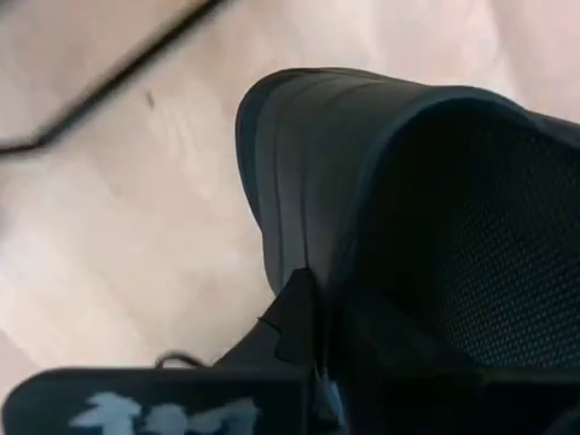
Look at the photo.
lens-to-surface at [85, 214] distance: 271 millimeters.
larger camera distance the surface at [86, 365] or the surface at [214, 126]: The surface at [86, 365].
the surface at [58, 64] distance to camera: 241 millimeters.
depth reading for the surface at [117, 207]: 270 millimeters.
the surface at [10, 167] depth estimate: 258 millimeters.
